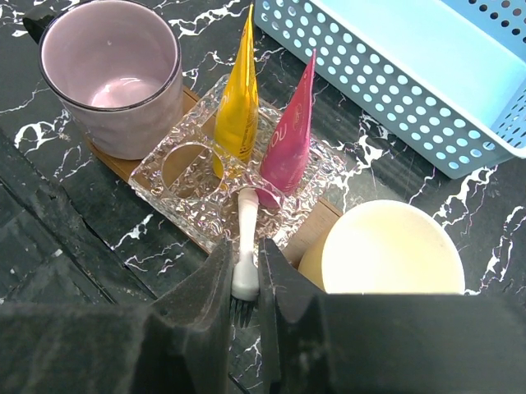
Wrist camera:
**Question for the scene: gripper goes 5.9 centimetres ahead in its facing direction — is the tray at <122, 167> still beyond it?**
yes

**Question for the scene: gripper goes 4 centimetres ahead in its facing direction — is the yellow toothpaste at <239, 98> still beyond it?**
yes

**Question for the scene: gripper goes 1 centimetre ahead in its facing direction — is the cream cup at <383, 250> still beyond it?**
yes

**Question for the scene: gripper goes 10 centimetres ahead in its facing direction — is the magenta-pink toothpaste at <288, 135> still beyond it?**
no

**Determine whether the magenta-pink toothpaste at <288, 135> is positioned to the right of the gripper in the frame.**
yes

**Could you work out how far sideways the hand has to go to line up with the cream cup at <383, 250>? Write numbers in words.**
seven centimetres right

